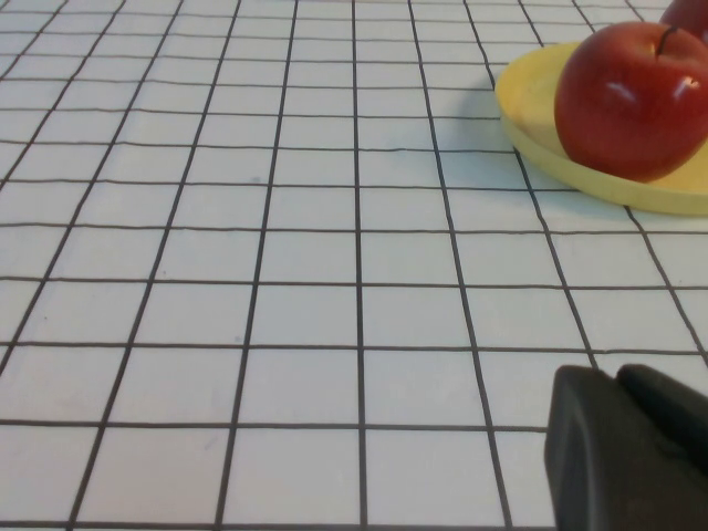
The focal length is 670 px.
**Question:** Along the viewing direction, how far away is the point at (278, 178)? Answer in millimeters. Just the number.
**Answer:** 379

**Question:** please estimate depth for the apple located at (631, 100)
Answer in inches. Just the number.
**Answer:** 13.0

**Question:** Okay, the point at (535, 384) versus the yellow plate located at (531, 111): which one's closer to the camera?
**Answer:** point at (535, 384)

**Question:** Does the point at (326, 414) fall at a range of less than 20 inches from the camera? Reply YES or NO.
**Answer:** YES.

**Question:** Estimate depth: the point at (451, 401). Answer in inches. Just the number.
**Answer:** 10.5

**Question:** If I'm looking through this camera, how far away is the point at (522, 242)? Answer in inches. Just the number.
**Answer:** 13.4

